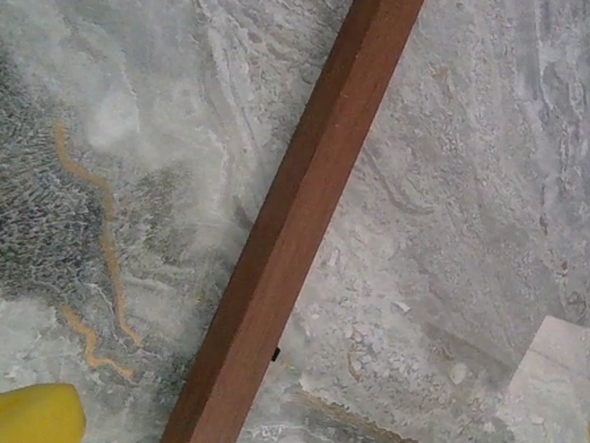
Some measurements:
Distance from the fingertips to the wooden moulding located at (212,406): 2.5 in.
